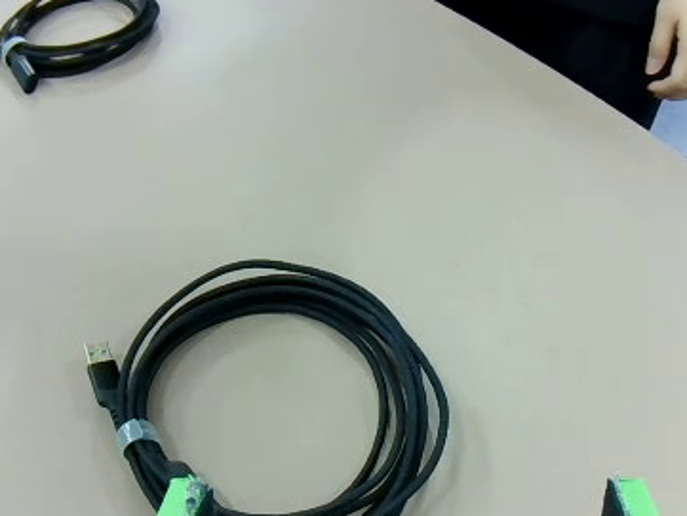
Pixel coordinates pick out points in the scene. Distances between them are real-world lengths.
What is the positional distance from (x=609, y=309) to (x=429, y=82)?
214mm

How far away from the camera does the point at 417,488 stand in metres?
0.281

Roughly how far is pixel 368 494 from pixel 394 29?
0.377 m

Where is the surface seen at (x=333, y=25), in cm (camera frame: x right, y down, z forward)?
(-0.9, -18.5, 52.8)

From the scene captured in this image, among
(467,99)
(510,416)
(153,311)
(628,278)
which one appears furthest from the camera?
(467,99)

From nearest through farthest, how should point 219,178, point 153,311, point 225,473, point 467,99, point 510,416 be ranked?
1. point 225,473
2. point 510,416
3. point 153,311
4. point 219,178
5. point 467,99

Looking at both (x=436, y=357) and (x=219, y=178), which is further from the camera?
(x=219, y=178)

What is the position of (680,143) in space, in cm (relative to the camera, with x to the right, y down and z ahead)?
(98.6, -35.9, 185.3)

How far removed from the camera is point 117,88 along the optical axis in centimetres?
47.2

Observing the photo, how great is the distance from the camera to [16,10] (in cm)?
54.9

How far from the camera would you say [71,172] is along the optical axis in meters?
0.416

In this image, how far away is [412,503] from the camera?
29.3 cm

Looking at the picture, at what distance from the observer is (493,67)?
1.652ft

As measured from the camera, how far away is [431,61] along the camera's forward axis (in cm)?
50.2

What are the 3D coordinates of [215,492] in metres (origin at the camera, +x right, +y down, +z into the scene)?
(-0.058, 0.104, 0.292)

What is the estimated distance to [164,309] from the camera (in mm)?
334

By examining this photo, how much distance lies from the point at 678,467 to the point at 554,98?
0.286 metres

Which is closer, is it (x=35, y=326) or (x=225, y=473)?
(x=225, y=473)

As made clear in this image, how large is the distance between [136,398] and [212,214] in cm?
12.9

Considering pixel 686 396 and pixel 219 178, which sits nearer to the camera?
pixel 686 396

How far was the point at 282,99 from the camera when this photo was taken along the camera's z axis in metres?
0.466

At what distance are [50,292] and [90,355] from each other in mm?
66

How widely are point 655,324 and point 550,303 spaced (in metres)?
0.064
